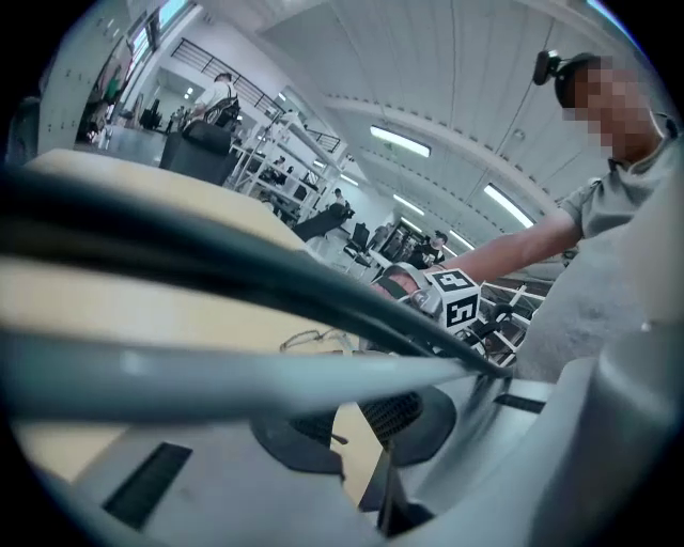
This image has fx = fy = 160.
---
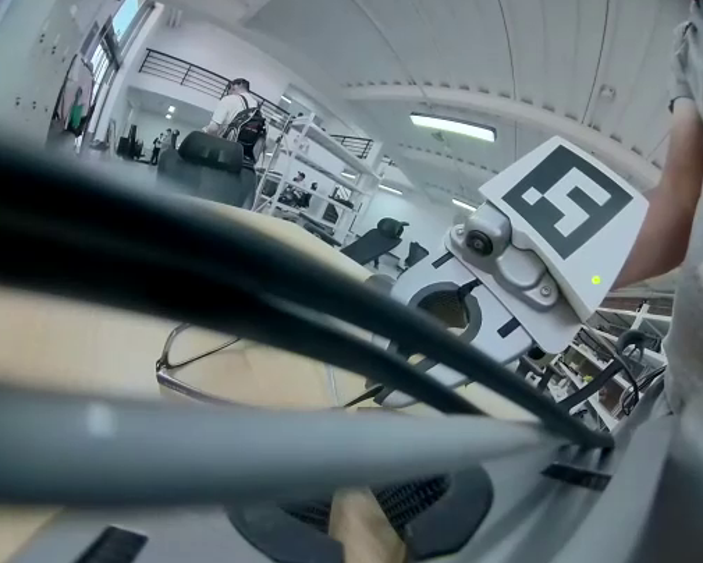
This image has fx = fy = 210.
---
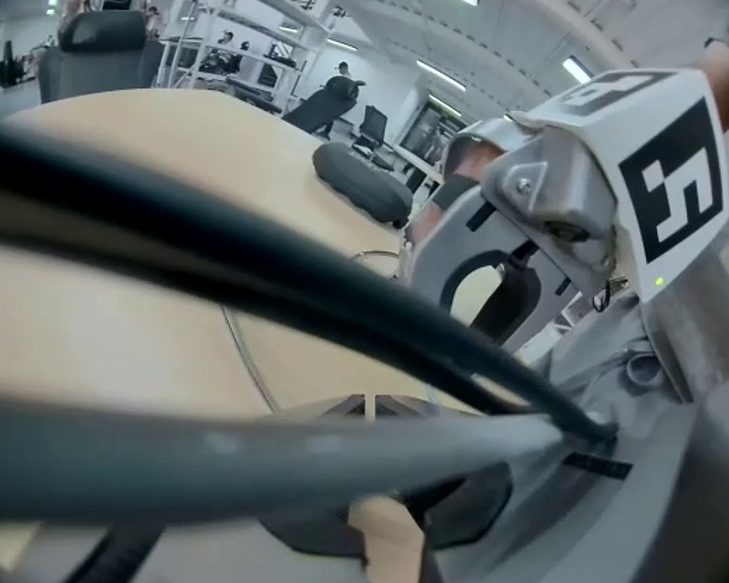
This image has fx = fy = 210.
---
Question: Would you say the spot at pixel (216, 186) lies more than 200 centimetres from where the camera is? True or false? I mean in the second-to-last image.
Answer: False

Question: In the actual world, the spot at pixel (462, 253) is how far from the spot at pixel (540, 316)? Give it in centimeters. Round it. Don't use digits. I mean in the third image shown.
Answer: Seven centimetres

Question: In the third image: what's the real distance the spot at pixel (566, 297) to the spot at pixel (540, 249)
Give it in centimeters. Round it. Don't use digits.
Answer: Four centimetres

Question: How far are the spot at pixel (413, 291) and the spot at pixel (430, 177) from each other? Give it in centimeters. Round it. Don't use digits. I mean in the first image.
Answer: Four hundred twenty-six centimetres

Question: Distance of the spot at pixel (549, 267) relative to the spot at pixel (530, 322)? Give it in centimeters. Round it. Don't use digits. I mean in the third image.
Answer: Four centimetres

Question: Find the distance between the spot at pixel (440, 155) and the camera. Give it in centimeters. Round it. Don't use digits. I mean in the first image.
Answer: Two hundred twenty-nine centimetres

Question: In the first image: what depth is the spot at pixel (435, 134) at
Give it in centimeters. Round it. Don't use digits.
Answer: One hundred seventy-one centimetres

